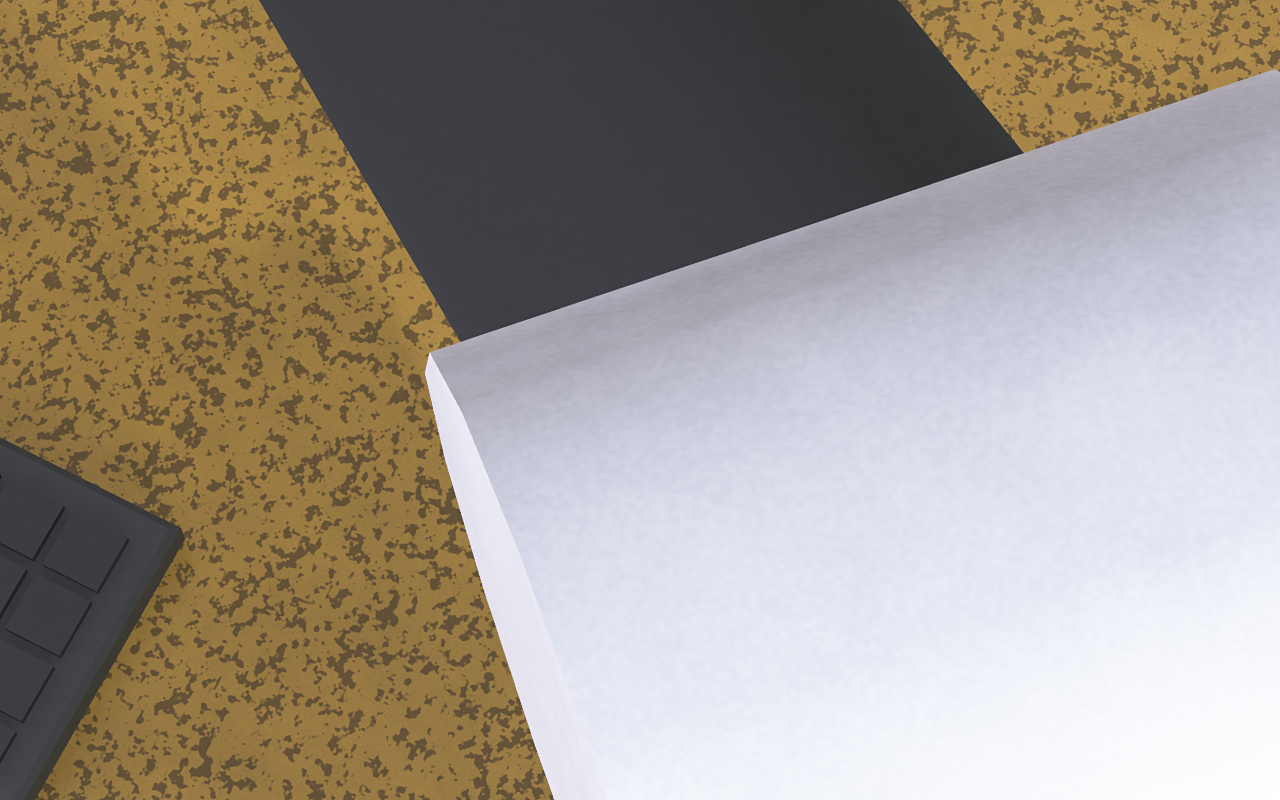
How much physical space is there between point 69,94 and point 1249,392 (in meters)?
0.679

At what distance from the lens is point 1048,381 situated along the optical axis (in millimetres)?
270

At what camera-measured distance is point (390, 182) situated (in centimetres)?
34.5

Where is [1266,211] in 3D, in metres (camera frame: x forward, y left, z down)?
(0.279, -0.053, -0.016)

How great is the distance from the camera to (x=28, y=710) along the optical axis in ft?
2.758

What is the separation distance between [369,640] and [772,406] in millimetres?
601

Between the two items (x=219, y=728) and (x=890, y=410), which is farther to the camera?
(x=219, y=728)

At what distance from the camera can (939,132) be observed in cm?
30.9

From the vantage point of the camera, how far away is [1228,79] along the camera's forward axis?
3.008 ft

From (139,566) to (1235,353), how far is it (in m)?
0.612

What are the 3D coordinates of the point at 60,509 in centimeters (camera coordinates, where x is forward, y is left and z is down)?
(85.7, 14.9, 2.8)

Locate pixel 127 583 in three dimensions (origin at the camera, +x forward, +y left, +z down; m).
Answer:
(0.854, 0.132, 0.047)

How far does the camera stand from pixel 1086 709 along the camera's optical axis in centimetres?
26.7

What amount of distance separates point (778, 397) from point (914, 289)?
1.6 cm

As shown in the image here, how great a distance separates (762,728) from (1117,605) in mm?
30

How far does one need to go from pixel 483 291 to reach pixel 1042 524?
77mm

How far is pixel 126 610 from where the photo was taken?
852 millimetres

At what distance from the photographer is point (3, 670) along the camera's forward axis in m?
0.843

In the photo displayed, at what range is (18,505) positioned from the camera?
2.812 ft

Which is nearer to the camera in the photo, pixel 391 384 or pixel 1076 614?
pixel 1076 614

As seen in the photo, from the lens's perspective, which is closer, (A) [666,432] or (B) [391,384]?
(A) [666,432]
